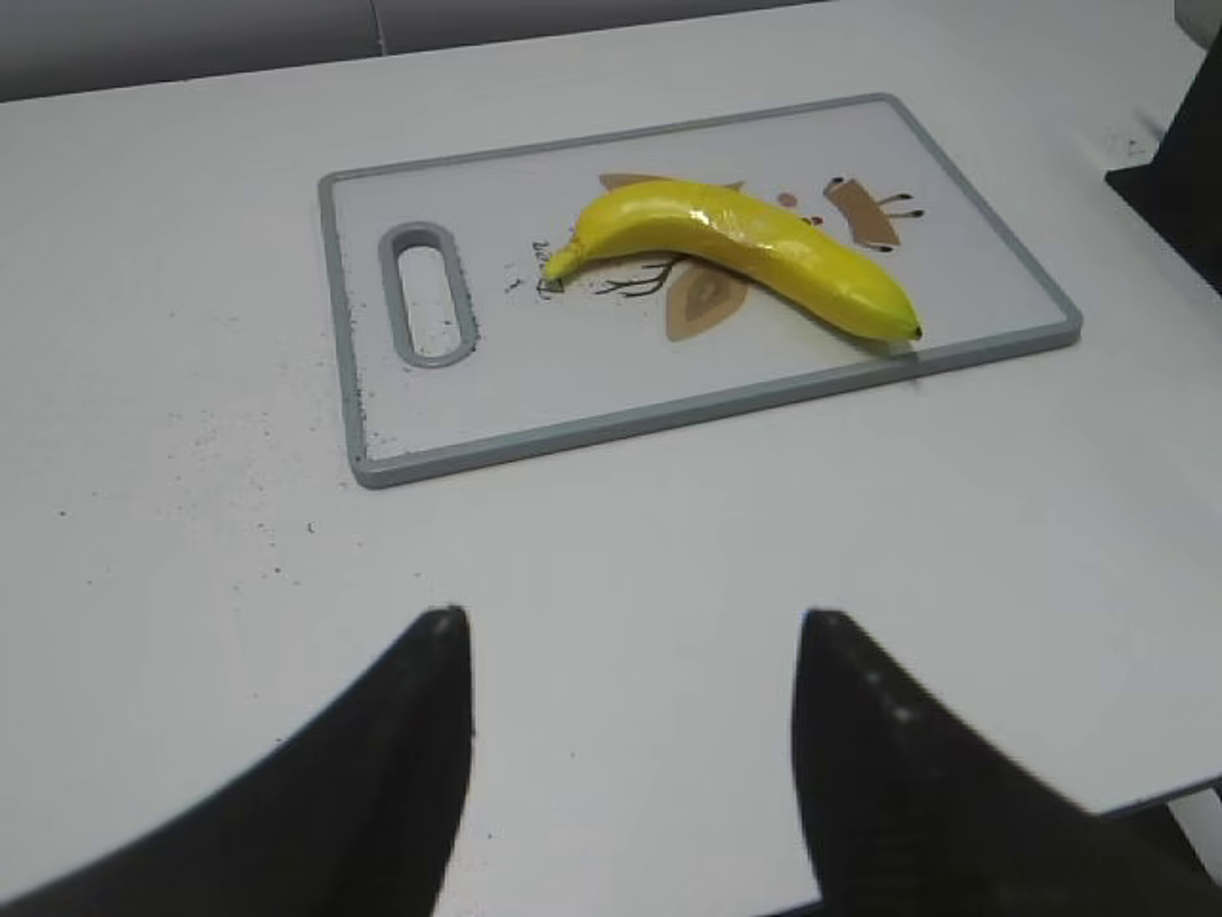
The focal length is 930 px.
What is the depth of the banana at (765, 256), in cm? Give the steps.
Actual size ≈ 15.5 cm
Edge pixels: (577, 222), (893, 280)
Apparent size = sqrt((893 - 577)^2 + (280 - 222)^2) = 321 px
Depth = focal length * actual size / apparent size = 930 * 15.5 / 321 = 44.9 cm
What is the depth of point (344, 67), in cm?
61.3
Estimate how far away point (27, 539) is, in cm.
38.1
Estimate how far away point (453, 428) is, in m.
0.412
